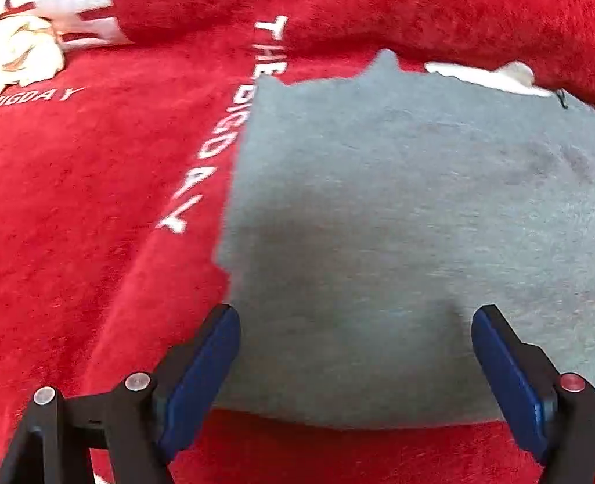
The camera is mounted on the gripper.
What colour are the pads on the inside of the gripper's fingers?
The pads on the gripper's fingers are dark blue.
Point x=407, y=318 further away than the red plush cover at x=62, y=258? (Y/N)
N
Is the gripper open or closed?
It's open.
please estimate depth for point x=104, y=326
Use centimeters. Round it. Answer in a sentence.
The range from the camera to point x=104, y=326 is 19 cm.
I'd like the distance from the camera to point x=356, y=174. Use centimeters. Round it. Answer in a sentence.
The depth of point x=356, y=174 is 18 cm.
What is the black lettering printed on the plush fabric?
The lettering is white, not black.
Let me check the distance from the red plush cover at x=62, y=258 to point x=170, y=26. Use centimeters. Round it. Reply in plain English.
Straight-line distance, the red plush cover at x=62, y=258 to point x=170, y=26: 26 cm.
